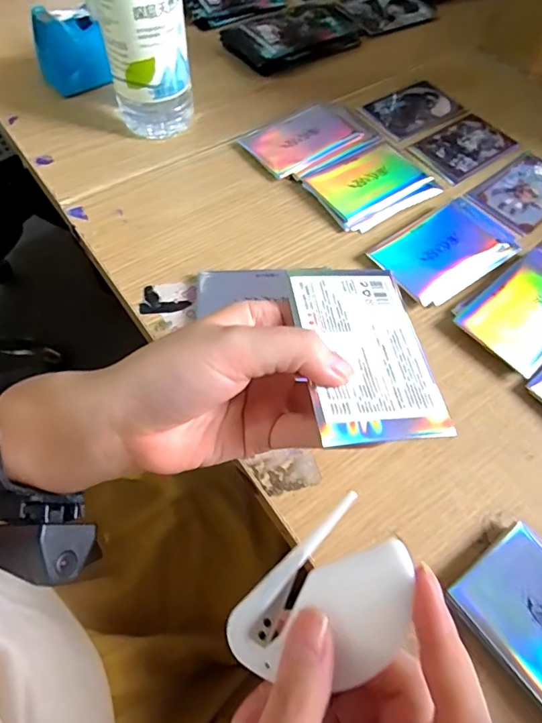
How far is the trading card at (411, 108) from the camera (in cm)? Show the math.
Opposite edges: (358, 110), (464, 111)
Actual size ≈ 10.0 cm
Size in pixels = √((464 - 358)² + (111 - 110)²) = 106 px
Focal length ≈ 480 px
Distance from the camera = focal length × actual size / size in pixels = 480 × 10.0 / 106 = 45.3 cm
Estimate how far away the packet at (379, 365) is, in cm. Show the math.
Opposite edges: (352, 270), (387, 442)
Actual size ≈ 7.9 cm
Size in pixels = √((387 - 352)² + (442 - 270)²) = 176 px
Distance from the camera = focal length × actual size / size in pixels = 480 × 7.9 / 176 = 21.5 cm
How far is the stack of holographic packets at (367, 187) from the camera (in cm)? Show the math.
Opposite edges: (301, 184), (435, 179)
Actual size ≈ 11.1 cm
Size in pixels = √((435 - 301)² + (184 - 179)²) = 134 px
Distance from the camera = focal length × actual size / size in pixels = 480 × 11.1 / 134 = 39.8 cm
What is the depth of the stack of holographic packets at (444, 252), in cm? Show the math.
Opposite edges: (398, 284), (494, 220)
Actual size ≈ 8.8 cm
Size in pixels = √((494 - 398)² + (284 - 220)²) = 115 px
Distance from the camera = focal length × actual size / size in pixels = 480 × 8.8 / 115 = 36.7 cm
